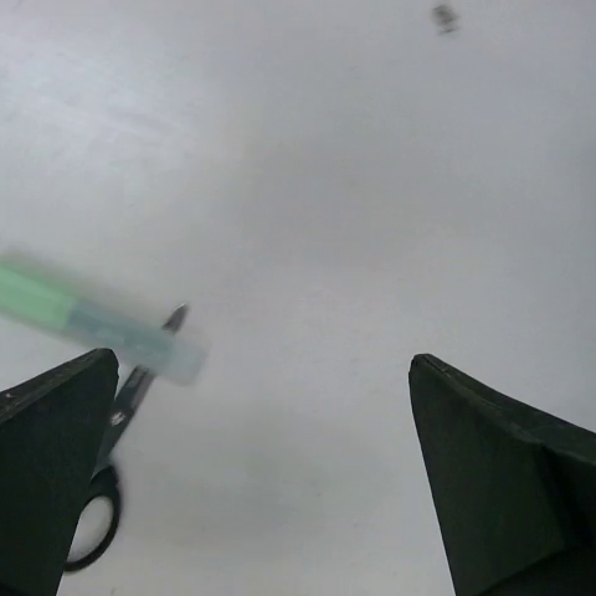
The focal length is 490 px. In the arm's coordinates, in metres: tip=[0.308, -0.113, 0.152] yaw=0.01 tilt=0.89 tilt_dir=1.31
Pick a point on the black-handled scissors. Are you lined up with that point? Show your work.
Black-handled scissors: pixel (104, 484)
Spot straight below the gripper: (193, 326)
Offset right in the picture ≈ -0.049 m
Offset up in the picture ≈ -0.087 m
Picture right, in the arm's axes = (cos(yaw), sin(yaw)) = (cos(0.01), sin(0.01)) = (1.000, 0.010)
Picture up, in the arm's axes = (-sin(yaw), cos(yaw)) = (-0.010, 1.000)
Move = offset right × picture right + offset up × picture up = -0.049 × (1.000, 0.010) + (-0.087) × (-0.010, 1.000) = (-0.048, -0.087) m
Target = tip + move = (0.308, -0.113) + (-0.048, -0.087) = (0.260, -0.200) m
Length of the move = √((-0.048)² + (-0.087)²) = 0.099 m
Lined up (within 0.02 m)? 0.099 ≥ 0.02, so no
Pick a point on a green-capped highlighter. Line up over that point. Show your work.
Green-capped highlighter: pixel (8, 286)
Spot straight below the gripper: (193, 326)
Offset right in the picture ≈ -0.094 m
Offset up in the picture ≈ 0.022 m
Picture right, in the arm's axes = (cos(yaw), sin(yaw)) = (cos(0.01), sin(0.01)) = (1.000, 0.010)
Picture up, in the arm's axes = (-sin(yaw), cos(yaw)) = (-0.010, 1.000)
Move = offset right × picture right + offset up × picture up = -0.094 × (1.000, 0.010) + 0.022 × (-0.010, 1.000) = (-0.094, 0.021) m
Target = tip + move = (0.308, -0.113) + (-0.094, 0.021) = (0.214, -0.092) m
Length of the move = √((-0.094)² + 0.021²) = 0.096 m
Already lined up (within 0.02 m)? 0.096 ≥ 0.02, so no
